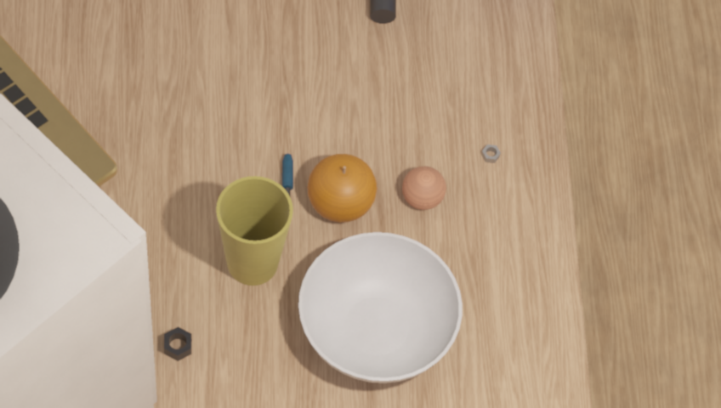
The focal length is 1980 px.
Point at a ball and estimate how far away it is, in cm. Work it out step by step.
Pixel: (423, 188)
Edge pixels: (408, 172), (439, 202)
Span in pixels = √((439 − 408)² + (202 − 172)²) = 43 px
Actual span ≈ 4.1 cm
Distance = focal length × actual span / span in pixels = 1980 × 4.1 / 43 = 188.8 cm
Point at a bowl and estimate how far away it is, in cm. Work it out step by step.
Pixel: (380, 307)
Edge pixels: (299, 307), (461, 307)
Span in pixels = 461 − 299 = 162 px
Actual span ≈ 15.0 cm
Distance = focal length × actual span / span in pixels = 1980 × 15.0 / 162 = 183.3 cm
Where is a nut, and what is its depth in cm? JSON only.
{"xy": [493, 150], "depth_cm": 196.8}
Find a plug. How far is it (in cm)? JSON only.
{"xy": [287, 172], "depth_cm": 193.3}
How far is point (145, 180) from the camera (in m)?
1.932
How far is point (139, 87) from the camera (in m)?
1.981
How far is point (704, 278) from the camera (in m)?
2.675
